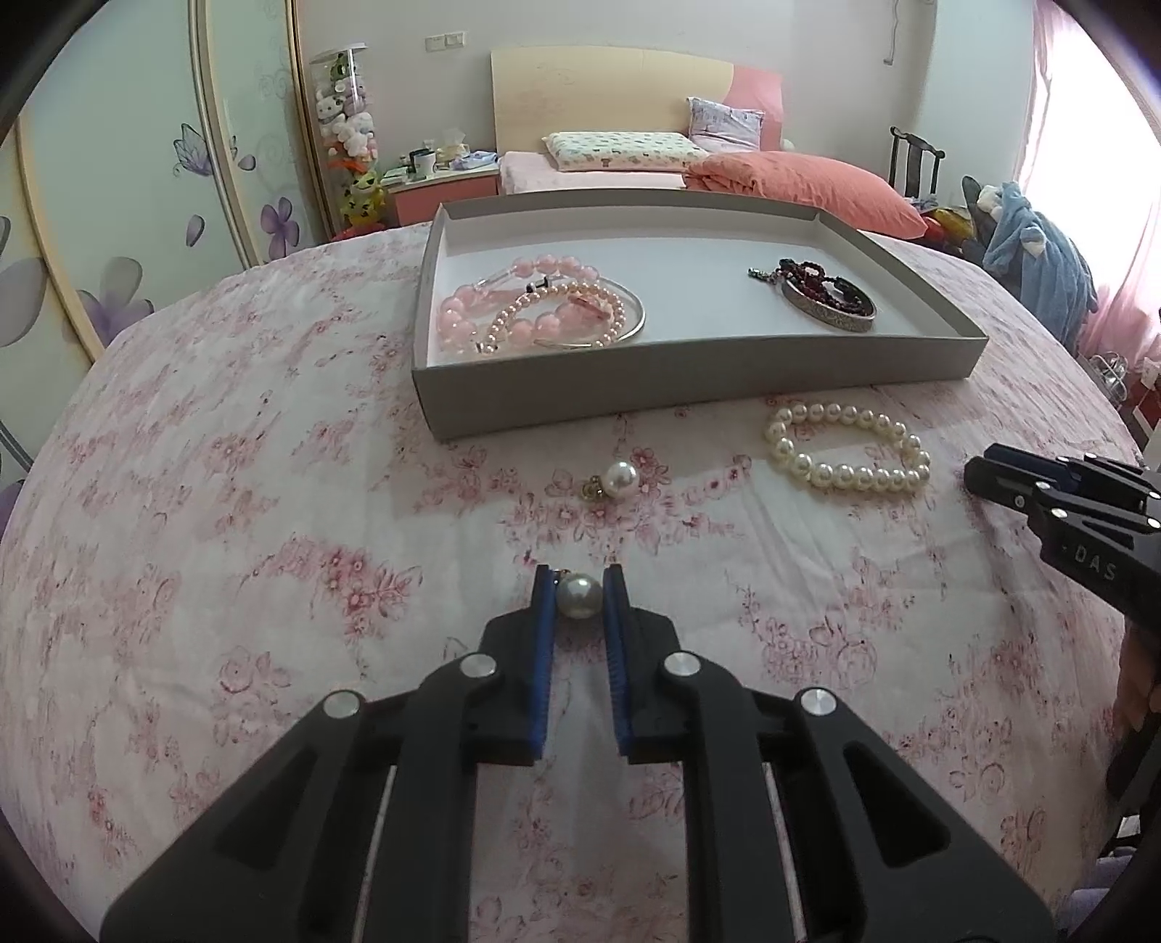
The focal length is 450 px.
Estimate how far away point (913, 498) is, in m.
0.152
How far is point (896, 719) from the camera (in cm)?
9.8
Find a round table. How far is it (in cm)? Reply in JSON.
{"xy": [217, 509], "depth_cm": 14.6}
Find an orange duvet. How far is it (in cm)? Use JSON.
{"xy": [800, 187], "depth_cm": 95.1}
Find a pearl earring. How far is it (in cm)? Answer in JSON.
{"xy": [578, 595], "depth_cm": 12.1}
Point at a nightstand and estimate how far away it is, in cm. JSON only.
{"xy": [442, 187], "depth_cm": 154.0}
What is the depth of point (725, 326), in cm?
22.3
